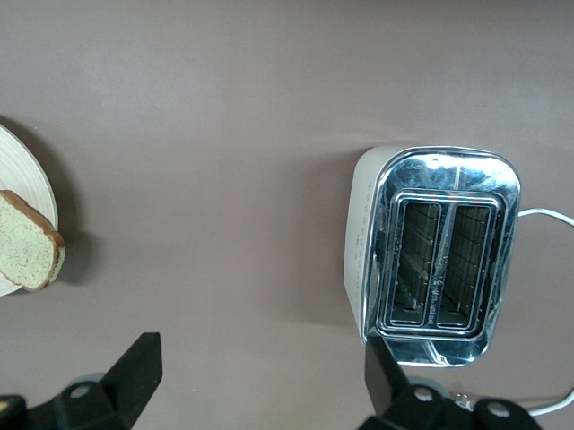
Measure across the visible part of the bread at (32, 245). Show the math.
Real size ≈ 12.3 cm
Opposite edges: (32, 209), (32, 290)
Size in the image = 290 − 209 = 81 px
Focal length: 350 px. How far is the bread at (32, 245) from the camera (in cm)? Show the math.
Distance = focal length × real size / size in the image = 350 × 12.3 / 81 = 53.1 cm
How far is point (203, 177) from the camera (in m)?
0.537
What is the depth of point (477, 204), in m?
0.354
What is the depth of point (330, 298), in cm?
57.5
